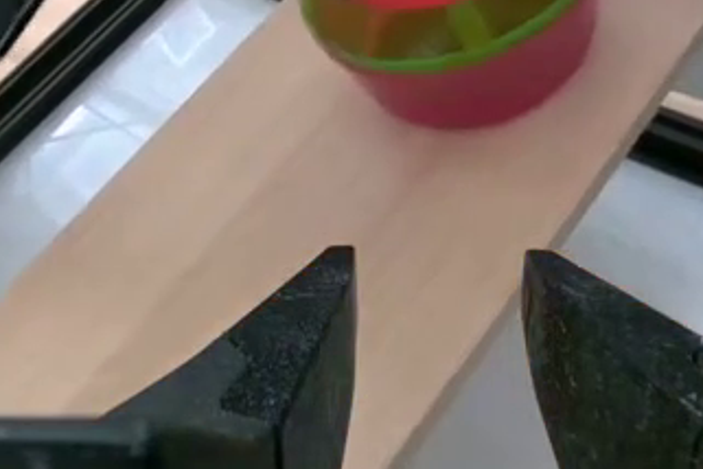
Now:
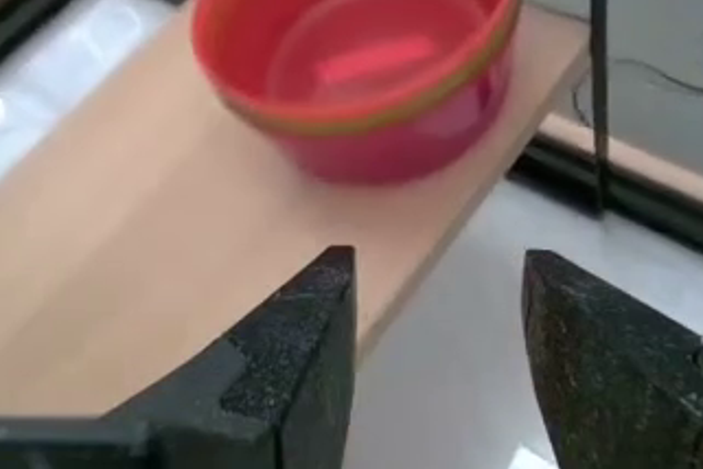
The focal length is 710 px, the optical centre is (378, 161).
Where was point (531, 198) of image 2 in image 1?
[652, 174]
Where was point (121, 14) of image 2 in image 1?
[216, 7]
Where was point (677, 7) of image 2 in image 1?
out of view
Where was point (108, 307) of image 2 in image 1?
[251, 275]
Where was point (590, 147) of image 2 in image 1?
out of view
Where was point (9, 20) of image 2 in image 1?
[110, 19]
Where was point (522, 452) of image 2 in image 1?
hidden
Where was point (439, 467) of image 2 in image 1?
hidden
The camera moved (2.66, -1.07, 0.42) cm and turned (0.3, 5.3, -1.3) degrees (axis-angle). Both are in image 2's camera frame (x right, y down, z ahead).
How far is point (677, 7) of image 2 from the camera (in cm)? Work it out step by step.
Match in image 1: out of view, so can't triangulate
Depth by eye: about 157.3 cm
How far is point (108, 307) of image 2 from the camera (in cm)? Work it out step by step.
Match in image 1: (251, 275)
Lens distortion: small
Corrected for the turn = (251, 275) rotated by (-0.3, -5.3, 1.3) degrees = (179, 278)
Shift in x = 179 - 108 = 71 px
Pixels from centre = 179 - 378 = -199 px
Depth = (focal length * move right - pixels from centre * move ahead) / shift = (710 * 2.66 - (-199) * 0.42) / 71 = (1888.6 - (-83.58)) / 71 = 1972.18 / 71 = 27.8 cm
